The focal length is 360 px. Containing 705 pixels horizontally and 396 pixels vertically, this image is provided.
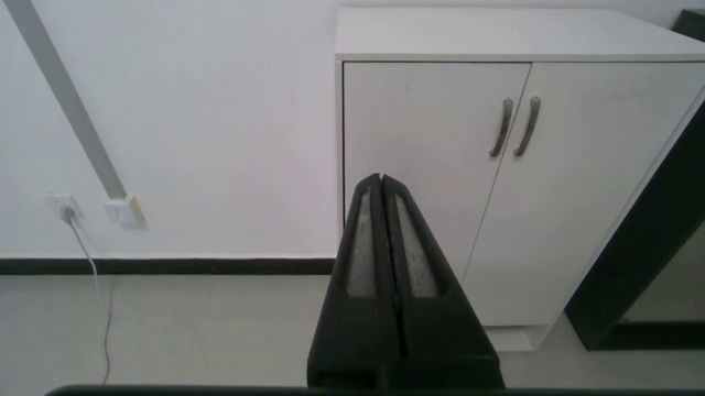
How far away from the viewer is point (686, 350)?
0.905m

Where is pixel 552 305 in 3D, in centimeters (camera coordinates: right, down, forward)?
(42.2, 21.4, 75.4)

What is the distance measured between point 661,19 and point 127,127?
105.0cm

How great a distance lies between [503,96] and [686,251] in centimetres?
52.9

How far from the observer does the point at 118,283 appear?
1.027m

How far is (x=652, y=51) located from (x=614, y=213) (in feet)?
0.855

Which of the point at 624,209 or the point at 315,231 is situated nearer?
the point at 624,209

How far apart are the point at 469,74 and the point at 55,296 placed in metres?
1.181

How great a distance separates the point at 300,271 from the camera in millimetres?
1041

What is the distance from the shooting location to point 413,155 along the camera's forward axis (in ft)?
1.644

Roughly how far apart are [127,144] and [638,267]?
1079mm

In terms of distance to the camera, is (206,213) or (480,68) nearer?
(480,68)

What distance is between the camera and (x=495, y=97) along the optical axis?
0.453 m

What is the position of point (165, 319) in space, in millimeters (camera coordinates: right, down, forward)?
(-483, 306, 947)

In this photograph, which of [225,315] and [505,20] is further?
[225,315]

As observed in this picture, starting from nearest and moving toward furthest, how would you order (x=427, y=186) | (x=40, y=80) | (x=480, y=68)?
1. (x=480, y=68)
2. (x=427, y=186)
3. (x=40, y=80)

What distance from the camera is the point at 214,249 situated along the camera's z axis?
0.992 metres

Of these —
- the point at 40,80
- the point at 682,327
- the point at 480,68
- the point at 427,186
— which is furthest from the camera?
the point at 682,327

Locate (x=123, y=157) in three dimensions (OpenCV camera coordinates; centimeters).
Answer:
(-50.1, -10.0, 80.1)

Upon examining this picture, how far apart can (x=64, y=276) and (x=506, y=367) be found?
1.222 metres

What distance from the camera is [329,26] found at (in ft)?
2.088

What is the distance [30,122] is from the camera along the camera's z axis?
0.748 metres

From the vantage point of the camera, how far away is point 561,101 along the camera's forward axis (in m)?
0.462
